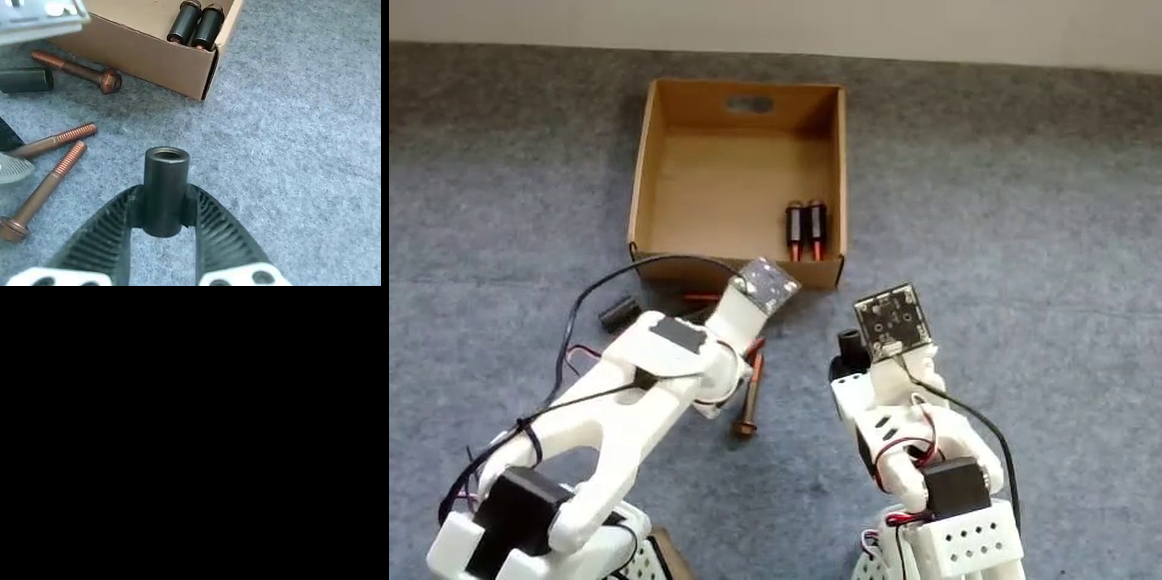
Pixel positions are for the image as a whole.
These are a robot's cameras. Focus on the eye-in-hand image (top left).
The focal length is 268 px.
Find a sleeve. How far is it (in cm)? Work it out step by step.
Location: (165, 185)
Endpoints: (162, 237), (168, 146)
Apparent size = √((168 − 162)² + (237 − 146)²) = 91 px
True size ≈ 4.0 cm
Depth = focal length × true size / apparent size = 268 × 4.0 / 91 = 11.8 cm
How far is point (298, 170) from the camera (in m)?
0.212
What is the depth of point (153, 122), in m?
0.218
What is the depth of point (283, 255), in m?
0.188
